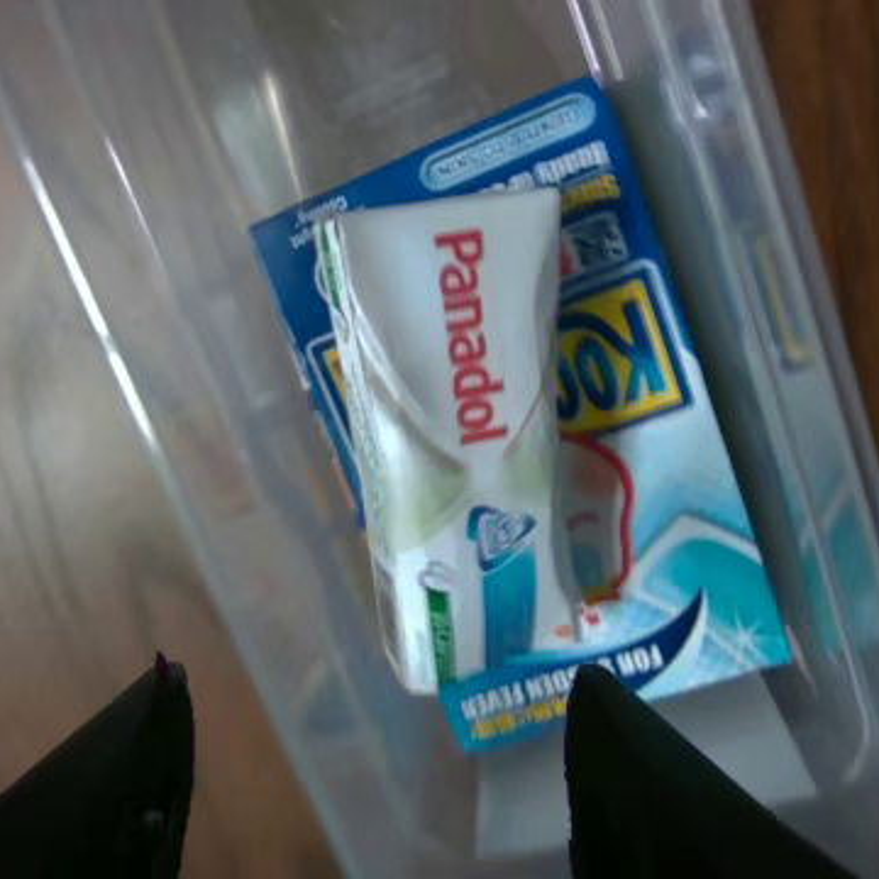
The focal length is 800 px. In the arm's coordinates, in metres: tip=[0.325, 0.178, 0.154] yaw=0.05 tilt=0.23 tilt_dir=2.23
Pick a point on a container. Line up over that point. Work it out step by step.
Container: at (194, 108)
Spot straight below the gripper: (437, 478)
Gap right in the image ~ -0.081 m
Gap up in the image ~ 0.097 m
Image right, in the arm's axes = (cos(yaw), sin(yaw)) = (cos(0.05), sin(0.05)) = (0.999, 0.050)
Image up, in the arm's axes = (-sin(yaw), cos(yaw)) = (-0.050, 0.999)
Move = gap right * image right + gap up * image up = -0.081 * (0.999, 0.050) + 0.097 * (-0.050, 0.999) = (-0.086, 0.093) m
Goal = tip + move = (0.325, 0.178) + (-0.086, 0.093) = (0.239, 0.271) m
Length of the move = sqrt((-0.086)**2 + 0.093**2) = 0.127 m
Lined up before the move (within 0.02 m)? 0.127 >= 0.02, so no
